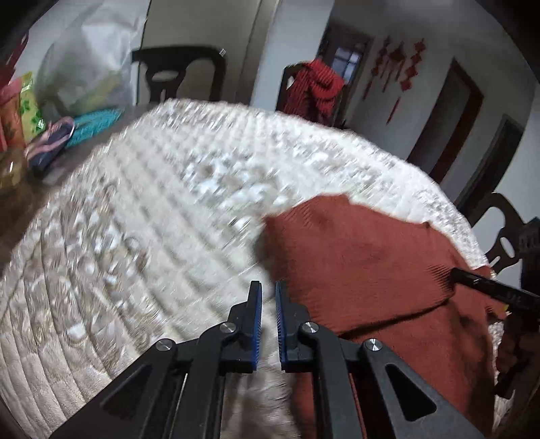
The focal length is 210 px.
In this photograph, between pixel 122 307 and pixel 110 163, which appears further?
pixel 110 163

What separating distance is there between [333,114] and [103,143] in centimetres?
114.1

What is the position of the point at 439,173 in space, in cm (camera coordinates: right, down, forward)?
(252.4, -84.9, 216.3)

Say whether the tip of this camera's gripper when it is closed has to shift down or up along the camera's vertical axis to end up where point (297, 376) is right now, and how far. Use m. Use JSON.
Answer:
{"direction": "down", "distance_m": 0.059}

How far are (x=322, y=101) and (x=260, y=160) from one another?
929 mm

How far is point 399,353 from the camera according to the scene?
125mm

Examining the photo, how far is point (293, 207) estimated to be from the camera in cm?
23.0

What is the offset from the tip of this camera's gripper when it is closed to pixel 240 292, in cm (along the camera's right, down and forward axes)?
(-1.9, 1.0, 1.7)

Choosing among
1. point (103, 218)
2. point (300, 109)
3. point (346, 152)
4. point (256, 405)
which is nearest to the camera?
point (256, 405)

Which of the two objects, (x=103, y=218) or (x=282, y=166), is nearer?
(x=103, y=218)

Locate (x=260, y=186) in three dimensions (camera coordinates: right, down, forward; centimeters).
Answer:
(-0.7, -5.4, 24.3)

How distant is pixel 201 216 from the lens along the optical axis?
0.188 m

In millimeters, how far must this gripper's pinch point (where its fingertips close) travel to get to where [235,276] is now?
35

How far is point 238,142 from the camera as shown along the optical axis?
1.026ft

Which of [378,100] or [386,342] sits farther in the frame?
[378,100]

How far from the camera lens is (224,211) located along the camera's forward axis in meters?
0.200

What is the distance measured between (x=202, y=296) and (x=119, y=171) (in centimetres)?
19.7

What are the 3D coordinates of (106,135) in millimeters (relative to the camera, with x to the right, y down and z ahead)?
(-294, -177, 265)

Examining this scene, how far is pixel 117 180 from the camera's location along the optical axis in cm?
19.2

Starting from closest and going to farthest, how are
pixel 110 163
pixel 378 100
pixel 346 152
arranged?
pixel 110 163, pixel 346 152, pixel 378 100

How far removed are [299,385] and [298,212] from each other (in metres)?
0.159

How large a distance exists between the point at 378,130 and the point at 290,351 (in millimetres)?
3084

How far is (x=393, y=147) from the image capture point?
2.091 meters

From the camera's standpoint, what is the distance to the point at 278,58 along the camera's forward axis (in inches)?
51.42

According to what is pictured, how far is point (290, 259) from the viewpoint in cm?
15.9

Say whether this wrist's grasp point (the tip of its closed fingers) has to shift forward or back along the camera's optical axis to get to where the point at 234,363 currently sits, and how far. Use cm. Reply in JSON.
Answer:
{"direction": "back", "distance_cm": 6.8}

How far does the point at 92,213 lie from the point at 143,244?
0.078 metres
